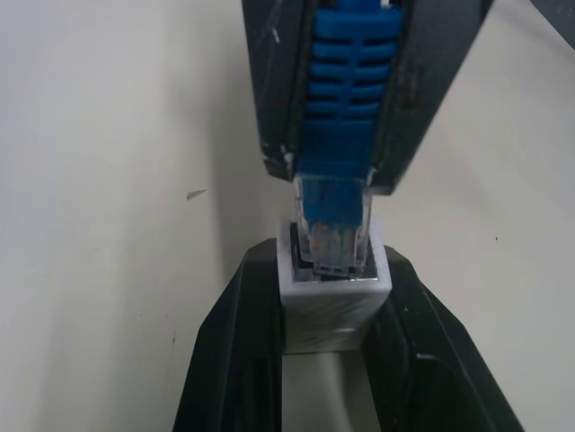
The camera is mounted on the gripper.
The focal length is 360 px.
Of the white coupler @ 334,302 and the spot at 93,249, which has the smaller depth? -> white coupler @ 334,302
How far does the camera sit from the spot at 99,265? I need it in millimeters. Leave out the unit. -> 105
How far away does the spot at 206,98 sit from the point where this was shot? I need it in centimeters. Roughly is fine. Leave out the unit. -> 15
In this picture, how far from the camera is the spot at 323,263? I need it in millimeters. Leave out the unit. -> 64
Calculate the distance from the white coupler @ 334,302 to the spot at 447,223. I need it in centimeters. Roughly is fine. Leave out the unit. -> 6
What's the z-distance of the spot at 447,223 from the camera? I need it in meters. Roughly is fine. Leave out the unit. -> 0.11
